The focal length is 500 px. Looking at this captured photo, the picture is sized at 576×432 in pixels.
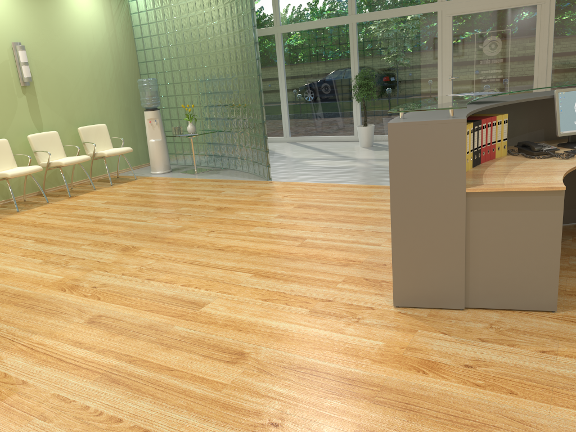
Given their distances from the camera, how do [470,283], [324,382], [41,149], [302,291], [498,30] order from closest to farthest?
[324,382]
[470,283]
[302,291]
[41,149]
[498,30]

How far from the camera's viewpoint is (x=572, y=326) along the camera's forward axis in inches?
101

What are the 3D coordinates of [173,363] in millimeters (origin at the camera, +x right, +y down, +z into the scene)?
(-587, 754, 2556)

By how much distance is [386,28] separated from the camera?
355 inches

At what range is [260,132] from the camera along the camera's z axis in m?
6.77

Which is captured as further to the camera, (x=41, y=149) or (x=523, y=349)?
(x=41, y=149)

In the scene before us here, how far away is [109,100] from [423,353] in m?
7.34

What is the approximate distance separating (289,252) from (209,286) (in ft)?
2.62

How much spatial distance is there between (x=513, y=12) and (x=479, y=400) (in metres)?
7.65

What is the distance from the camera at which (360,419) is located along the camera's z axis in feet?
6.64

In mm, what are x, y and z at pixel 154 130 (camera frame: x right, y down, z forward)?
(-2147, -1379, 8018)

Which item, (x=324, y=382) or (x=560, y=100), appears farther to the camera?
(x=560, y=100)

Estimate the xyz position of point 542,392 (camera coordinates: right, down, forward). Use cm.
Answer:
(107, 74, 209)

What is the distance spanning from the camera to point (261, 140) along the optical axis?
6801 mm

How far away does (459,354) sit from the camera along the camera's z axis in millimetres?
2414

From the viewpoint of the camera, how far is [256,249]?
13.6 feet

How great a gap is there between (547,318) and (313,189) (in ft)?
12.2

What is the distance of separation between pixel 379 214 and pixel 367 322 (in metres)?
2.16

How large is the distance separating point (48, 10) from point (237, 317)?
6.42 metres

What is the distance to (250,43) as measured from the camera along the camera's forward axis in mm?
6531

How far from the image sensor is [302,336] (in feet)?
8.86

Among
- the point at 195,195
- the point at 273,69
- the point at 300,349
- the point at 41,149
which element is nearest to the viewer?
the point at 300,349

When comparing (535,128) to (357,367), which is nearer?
(357,367)
